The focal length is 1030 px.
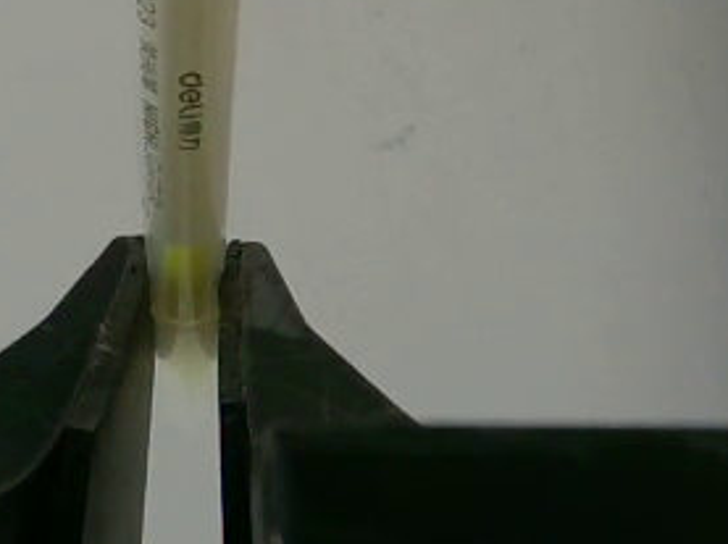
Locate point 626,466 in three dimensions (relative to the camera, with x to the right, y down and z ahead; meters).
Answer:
(0.009, 0.006, 0.036)

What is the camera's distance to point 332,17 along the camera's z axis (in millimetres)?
591

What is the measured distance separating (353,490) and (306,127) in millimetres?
592

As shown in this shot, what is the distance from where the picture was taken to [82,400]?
87mm

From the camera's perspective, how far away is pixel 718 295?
67.1cm

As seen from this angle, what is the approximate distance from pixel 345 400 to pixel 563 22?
0.543 metres

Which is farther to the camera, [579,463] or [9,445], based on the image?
[9,445]

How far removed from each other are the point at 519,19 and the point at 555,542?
58.8 centimetres

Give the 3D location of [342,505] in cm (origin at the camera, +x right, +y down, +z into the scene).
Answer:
(-0.1, 0.7, 3.5)

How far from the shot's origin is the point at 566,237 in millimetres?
653

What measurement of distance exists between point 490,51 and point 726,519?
0.587m

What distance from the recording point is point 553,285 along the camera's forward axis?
0.666 metres

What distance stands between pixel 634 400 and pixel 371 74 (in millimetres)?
276

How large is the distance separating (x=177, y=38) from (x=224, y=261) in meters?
0.045

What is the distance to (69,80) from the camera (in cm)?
56.3

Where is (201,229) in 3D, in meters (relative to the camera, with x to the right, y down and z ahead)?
(-0.019, -0.005, 0.120)

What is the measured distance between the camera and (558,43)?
602 mm

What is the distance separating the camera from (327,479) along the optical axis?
35 mm

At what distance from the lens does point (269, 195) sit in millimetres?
635

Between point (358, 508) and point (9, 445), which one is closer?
point (358, 508)
